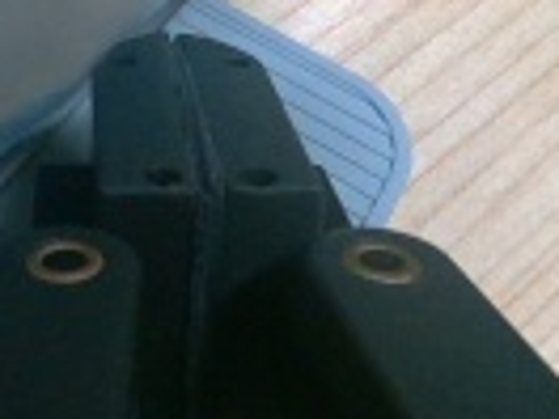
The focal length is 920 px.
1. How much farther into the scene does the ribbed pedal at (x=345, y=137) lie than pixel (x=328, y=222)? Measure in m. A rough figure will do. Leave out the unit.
0.03
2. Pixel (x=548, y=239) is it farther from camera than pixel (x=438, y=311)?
Yes
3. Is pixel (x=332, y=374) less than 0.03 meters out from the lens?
No
